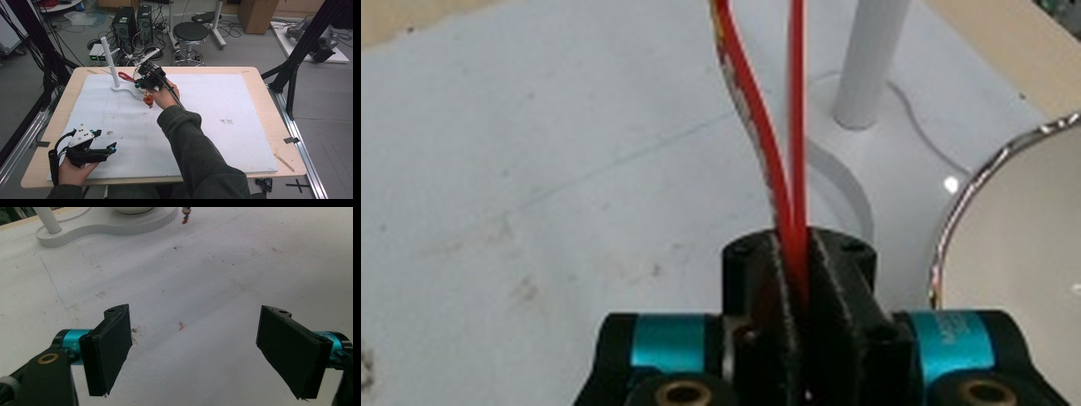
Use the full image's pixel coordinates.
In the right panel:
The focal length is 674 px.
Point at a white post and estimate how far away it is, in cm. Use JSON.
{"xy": [887, 1], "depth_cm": 25.5}
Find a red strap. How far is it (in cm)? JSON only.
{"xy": [757, 32], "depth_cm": 36.5}
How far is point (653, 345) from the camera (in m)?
0.09
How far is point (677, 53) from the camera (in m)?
0.36
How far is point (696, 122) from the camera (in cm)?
33.2
